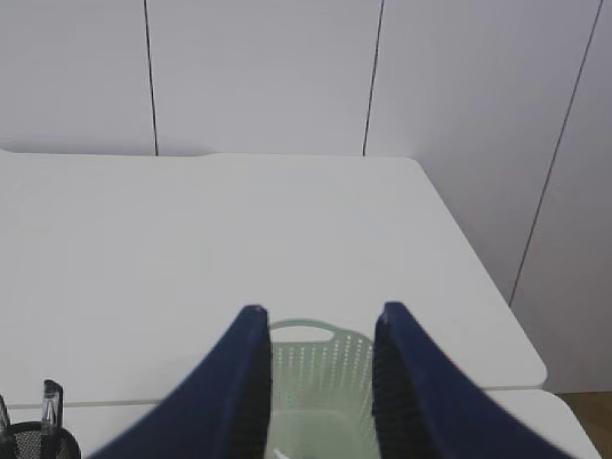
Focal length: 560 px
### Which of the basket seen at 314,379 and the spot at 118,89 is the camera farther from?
the spot at 118,89

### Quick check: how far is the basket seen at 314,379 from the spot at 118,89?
68.6 centimetres

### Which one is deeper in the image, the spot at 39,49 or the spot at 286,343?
the spot at 39,49

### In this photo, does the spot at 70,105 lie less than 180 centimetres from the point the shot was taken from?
yes

